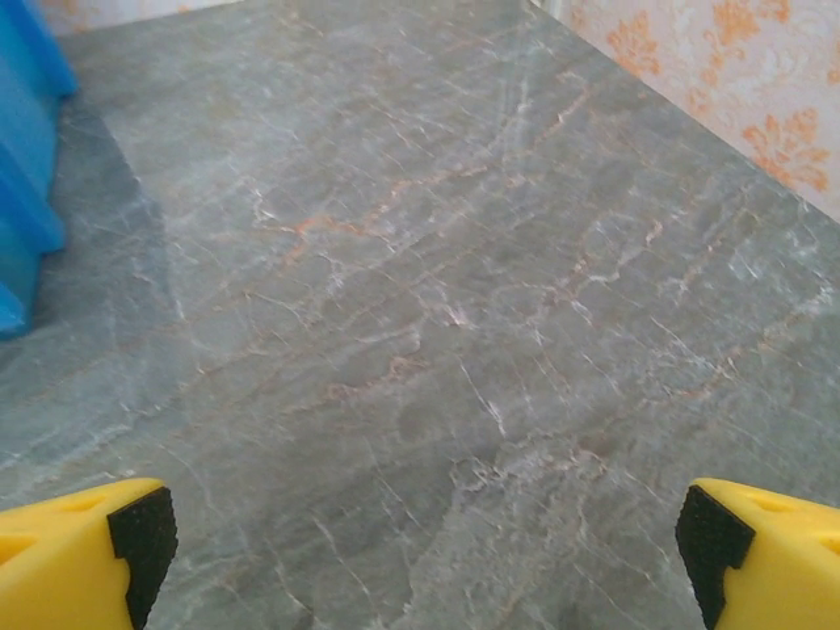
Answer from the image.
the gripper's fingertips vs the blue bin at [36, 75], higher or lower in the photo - lower
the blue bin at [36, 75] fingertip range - 30 centimetres
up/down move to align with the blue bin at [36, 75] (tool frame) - up: 7 centimetres
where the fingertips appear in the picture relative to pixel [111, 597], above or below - above
